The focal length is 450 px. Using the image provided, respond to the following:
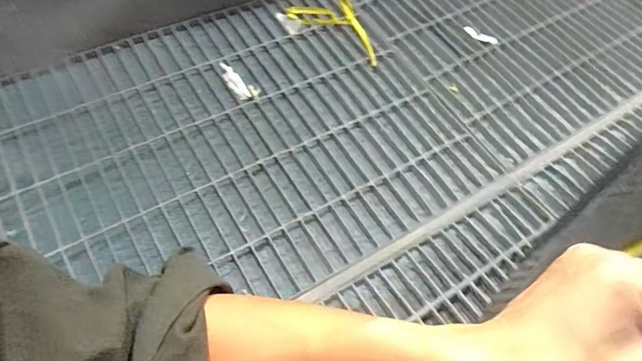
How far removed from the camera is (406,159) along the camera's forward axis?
1224mm

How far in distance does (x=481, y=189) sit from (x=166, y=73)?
916 millimetres

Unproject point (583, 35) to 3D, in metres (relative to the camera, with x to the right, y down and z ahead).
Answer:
(0.894, -0.495, 1.532)

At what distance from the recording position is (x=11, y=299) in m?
0.236

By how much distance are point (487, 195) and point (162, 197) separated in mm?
824

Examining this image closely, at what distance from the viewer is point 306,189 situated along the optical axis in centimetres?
115.0

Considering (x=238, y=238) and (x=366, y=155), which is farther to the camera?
(x=366, y=155)

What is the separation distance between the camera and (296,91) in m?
1.297

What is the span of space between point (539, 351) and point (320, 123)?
3.564ft

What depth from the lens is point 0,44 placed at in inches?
45.97

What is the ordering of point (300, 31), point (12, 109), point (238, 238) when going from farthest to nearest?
1. point (300, 31)
2. point (12, 109)
3. point (238, 238)

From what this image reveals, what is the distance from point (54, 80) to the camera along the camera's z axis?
3.934 ft

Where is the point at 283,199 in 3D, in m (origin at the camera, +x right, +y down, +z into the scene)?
(-0.092, 0.046, 1.118)

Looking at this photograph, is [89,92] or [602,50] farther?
[602,50]

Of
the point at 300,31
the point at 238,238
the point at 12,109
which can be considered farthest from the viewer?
the point at 300,31

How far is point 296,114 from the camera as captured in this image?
4.186 ft

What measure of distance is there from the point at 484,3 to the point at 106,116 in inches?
49.03

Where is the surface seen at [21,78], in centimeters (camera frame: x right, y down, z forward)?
(-79.0, -27.0, 118.5)

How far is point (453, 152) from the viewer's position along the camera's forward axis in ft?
4.120

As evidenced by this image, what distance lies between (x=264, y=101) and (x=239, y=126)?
113mm

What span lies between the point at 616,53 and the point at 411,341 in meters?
1.655

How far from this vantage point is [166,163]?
3.652 ft

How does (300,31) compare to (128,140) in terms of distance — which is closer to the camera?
(128,140)
